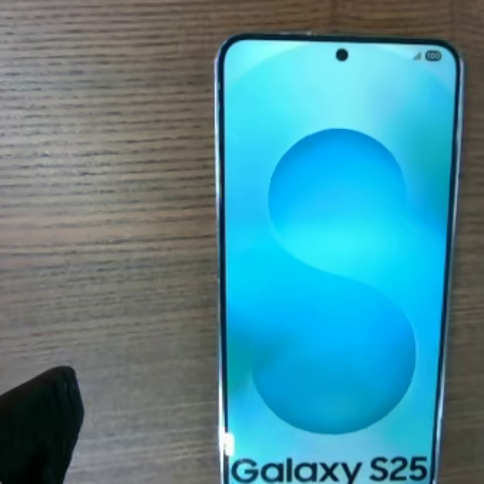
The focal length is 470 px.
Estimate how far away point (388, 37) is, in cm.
13.3
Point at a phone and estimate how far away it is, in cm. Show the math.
Position in the image: (340, 105)
Edge pixels: (219, 259), (451, 259)
Apparent size = 451 - 219 = 232 px
Real size ≈ 7.0 cm
Distance from the camera = focal length * real size / apparent size = 470 * 7.0 / 232 = 14.2 cm
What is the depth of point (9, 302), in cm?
14.1
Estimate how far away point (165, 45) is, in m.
0.13
